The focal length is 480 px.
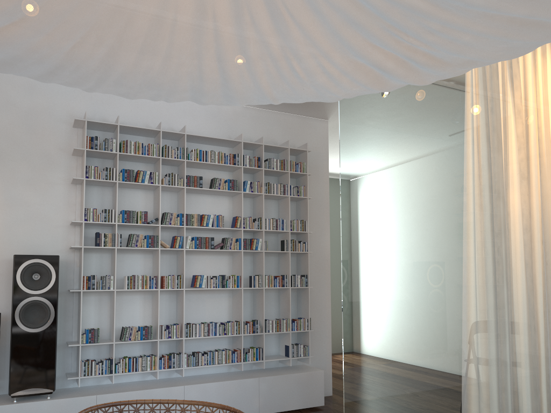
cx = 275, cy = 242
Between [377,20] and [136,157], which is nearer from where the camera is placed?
[377,20]

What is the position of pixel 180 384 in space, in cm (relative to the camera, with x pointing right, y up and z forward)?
(-75, -112, 374)

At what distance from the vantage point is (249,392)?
3.94 m

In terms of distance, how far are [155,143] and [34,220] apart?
1.14m

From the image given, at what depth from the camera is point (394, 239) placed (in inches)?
74.0

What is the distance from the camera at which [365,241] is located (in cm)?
205

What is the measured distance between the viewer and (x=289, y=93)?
81 cm

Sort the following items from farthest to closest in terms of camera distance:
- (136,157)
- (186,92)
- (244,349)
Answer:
(244,349), (136,157), (186,92)

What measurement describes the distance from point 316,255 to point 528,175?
11.2 feet

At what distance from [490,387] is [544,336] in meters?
0.25

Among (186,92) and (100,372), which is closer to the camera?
(186,92)

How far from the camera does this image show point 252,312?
4.39 meters

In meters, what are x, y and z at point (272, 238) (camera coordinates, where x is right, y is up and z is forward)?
(-0.03, 0.04, 4.53)

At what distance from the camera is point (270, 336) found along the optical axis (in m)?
4.45

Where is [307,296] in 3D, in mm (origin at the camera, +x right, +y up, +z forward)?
(298, -501, 4431)

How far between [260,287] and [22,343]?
189 centimetres

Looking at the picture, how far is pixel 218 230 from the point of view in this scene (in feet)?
13.8

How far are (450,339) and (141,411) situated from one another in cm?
266

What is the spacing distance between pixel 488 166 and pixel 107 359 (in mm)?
3117

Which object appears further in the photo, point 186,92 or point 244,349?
point 244,349

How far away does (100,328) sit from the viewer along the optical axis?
378cm

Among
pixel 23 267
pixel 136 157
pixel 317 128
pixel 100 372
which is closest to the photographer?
pixel 23 267

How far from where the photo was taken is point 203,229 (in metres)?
4.11
